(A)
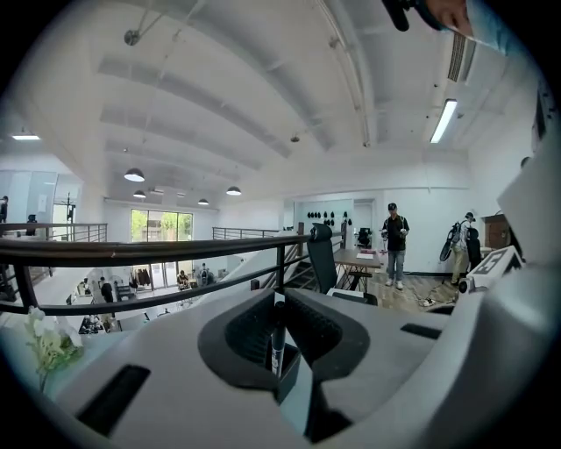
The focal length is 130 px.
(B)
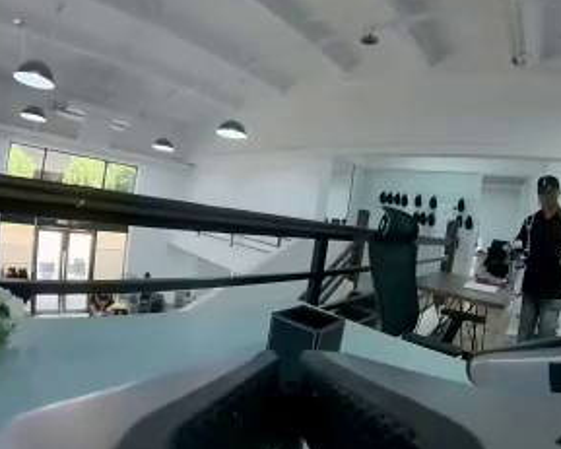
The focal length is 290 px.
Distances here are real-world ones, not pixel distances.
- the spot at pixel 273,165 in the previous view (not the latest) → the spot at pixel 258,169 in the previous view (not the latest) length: 2.6 feet
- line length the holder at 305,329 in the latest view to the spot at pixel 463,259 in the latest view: 18.7 feet
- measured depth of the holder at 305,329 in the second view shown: 1.4 feet
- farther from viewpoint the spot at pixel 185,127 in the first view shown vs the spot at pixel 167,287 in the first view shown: the spot at pixel 167,287 in the first view shown
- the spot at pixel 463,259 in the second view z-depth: 16.3 feet
